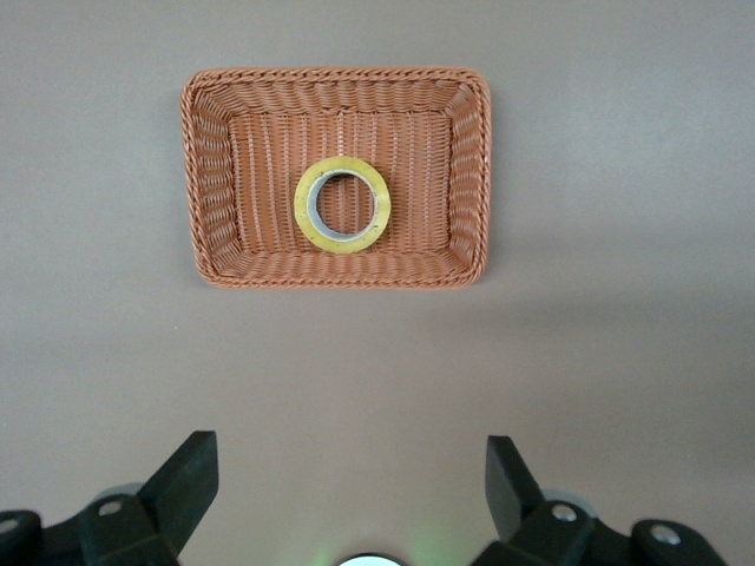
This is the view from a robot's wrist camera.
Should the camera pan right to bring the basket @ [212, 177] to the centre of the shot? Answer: No.
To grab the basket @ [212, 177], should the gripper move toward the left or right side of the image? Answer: Left.
